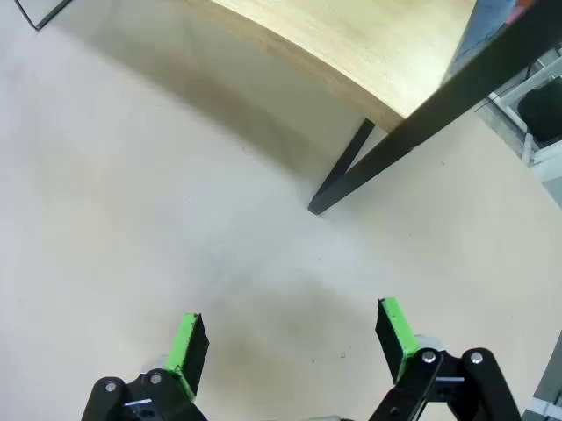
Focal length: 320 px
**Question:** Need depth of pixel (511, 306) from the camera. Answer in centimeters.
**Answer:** 28.3 centimeters.

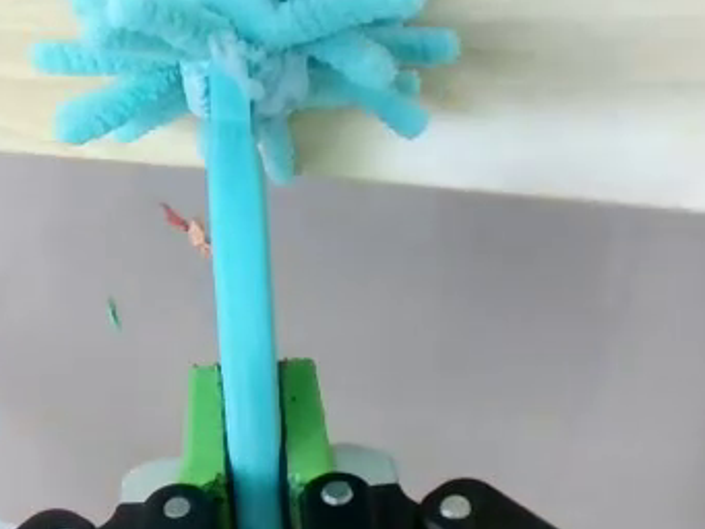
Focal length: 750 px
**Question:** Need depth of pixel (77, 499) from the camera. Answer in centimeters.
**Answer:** 63.3 centimeters.

